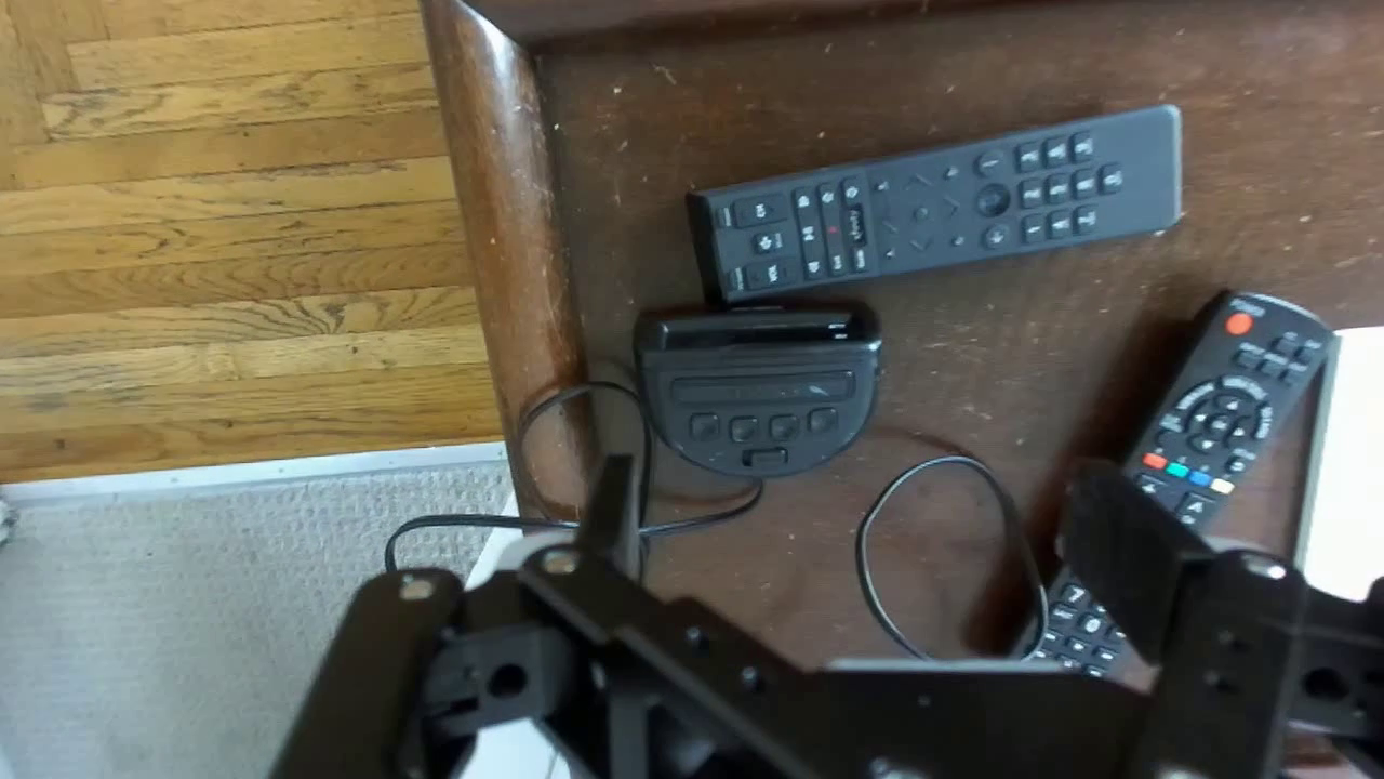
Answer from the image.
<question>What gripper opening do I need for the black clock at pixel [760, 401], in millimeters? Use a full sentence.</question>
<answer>The width across the black clock at pixel [760, 401] works out to 90 millimeters.</answer>
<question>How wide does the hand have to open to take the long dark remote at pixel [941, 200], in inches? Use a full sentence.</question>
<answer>From the image, the width of the long dark remote at pixel [941, 200] is estimated at 1.7 inches.</answer>
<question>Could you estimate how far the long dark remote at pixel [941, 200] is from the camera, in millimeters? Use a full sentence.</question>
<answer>The long dark remote at pixel [941, 200] sits 298 millimeters from the camera.</answer>
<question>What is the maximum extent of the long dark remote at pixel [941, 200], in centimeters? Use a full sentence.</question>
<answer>End to end, the long dark remote at pixel [941, 200] spans about 18.0 centimeters.</answer>
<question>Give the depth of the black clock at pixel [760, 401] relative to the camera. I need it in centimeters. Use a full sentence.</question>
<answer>The black clock at pixel [760, 401] has a depth from the camera of 30.7 centimeters.</answer>
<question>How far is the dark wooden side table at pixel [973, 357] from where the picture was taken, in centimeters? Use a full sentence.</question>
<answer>The distance between the lens and the dark wooden side table at pixel [973, 357] is 34.3 centimeters.</answer>
